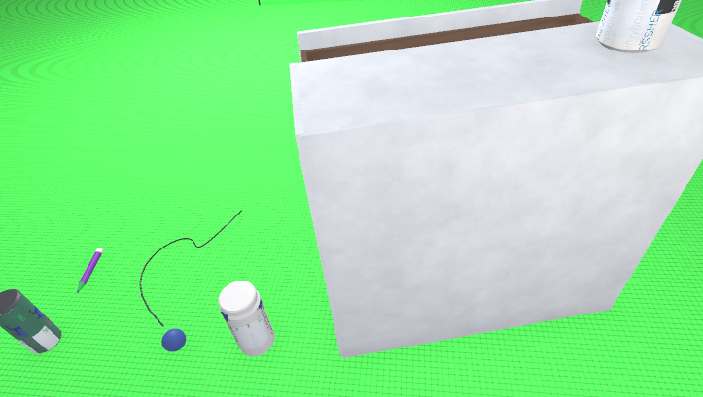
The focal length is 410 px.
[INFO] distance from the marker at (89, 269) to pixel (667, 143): 104 cm
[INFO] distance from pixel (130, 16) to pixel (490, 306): 241 cm
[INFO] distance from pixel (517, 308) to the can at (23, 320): 83 cm
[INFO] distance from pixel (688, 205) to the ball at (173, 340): 109 cm
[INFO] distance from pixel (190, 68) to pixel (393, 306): 143 cm
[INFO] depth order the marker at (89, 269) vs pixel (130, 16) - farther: pixel (130, 16)
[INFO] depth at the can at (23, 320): 70 cm
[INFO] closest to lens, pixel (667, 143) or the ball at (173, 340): pixel (667, 143)
